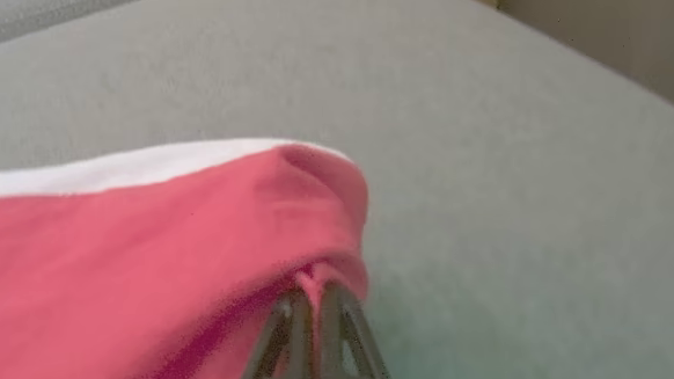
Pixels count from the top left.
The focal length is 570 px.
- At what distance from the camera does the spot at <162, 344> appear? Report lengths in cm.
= 10.0
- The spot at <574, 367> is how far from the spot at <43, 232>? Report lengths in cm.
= 15.1
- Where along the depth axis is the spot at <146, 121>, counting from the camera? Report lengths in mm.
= 271
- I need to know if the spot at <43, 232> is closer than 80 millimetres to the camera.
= No.
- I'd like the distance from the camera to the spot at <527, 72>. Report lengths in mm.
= 292
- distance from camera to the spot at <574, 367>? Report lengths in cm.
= 16.4
